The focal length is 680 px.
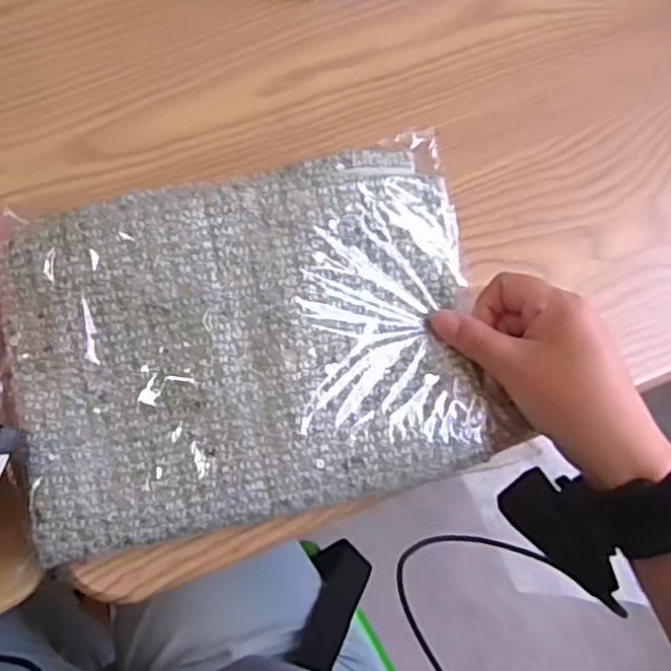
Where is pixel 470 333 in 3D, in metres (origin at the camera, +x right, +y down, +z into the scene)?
(0.070, 0.000, 0.388)

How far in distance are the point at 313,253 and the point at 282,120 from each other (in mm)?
131

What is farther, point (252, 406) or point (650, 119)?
point (650, 119)

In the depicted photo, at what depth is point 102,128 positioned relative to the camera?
0.433 m

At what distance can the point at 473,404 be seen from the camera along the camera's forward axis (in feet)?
1.264

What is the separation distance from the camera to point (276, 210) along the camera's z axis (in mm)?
368

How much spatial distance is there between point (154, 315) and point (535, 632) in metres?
1.000

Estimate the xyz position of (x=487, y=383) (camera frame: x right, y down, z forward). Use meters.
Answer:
(0.080, 0.028, 0.396)

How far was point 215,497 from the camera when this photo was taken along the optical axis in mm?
342

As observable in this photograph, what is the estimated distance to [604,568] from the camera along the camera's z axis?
0.405 m

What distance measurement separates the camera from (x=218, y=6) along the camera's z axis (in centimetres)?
47.4

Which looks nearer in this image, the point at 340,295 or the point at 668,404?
the point at 340,295

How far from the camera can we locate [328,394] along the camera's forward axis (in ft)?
1.187

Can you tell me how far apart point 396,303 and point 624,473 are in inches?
5.57

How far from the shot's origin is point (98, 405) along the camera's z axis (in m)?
0.345

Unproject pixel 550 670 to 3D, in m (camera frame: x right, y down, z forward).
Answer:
(0.323, 0.526, 1.116)

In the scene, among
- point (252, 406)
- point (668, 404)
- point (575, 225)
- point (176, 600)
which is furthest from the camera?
point (668, 404)

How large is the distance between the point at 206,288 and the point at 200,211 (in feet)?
0.136

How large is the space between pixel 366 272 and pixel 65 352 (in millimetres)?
170

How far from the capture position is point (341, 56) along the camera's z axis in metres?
0.471

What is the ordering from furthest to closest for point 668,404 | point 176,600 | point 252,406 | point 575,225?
1. point 668,404
2. point 176,600
3. point 575,225
4. point 252,406

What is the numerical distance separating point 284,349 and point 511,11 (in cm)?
31.4

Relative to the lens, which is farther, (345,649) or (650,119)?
(345,649)
